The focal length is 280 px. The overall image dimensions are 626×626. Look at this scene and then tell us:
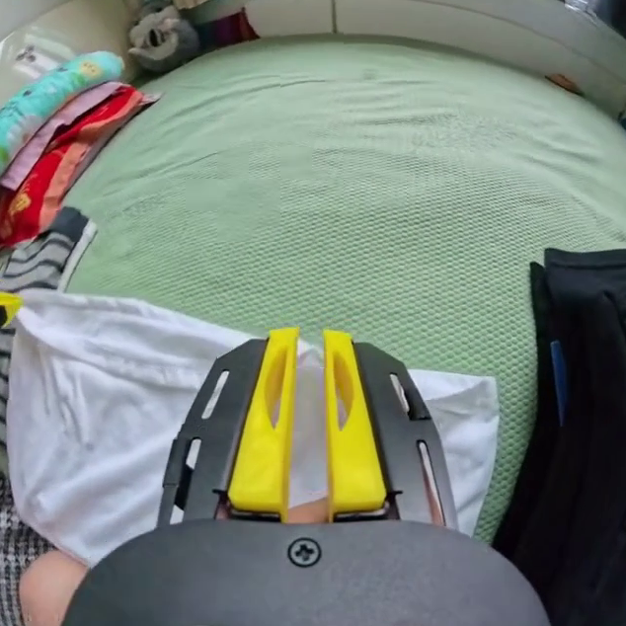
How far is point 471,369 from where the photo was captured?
0.673 ft

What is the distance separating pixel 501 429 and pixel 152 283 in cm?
37.4

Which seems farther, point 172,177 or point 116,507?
point 172,177

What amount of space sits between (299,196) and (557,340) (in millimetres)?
291

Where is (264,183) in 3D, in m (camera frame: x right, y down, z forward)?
(-0.062, -0.167, 0.333)

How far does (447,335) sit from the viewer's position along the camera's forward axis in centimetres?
22.2

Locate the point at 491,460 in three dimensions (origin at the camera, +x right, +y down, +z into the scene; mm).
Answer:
(138, 110, 166)

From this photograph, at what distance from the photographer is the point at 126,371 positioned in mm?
245

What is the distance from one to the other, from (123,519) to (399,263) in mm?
372

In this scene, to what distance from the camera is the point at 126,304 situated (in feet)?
0.897

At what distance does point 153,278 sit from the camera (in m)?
0.288

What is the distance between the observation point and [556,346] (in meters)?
0.149

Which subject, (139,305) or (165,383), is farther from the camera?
(139,305)

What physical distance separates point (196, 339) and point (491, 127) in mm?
583

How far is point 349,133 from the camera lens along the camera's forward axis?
37.4 centimetres

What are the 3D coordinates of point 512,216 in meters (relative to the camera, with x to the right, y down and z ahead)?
(0.236, -0.121, 0.271)

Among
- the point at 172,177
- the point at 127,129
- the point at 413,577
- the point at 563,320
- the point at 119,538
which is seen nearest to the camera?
the point at 413,577

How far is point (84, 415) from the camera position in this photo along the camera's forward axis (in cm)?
22.9

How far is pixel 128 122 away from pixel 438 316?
0.910 meters

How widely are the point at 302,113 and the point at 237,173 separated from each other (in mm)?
197

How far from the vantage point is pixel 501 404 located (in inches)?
7.44

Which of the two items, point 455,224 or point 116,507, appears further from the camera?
point 455,224

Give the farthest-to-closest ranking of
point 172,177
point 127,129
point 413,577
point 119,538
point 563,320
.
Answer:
1. point 127,129
2. point 172,177
3. point 119,538
4. point 563,320
5. point 413,577
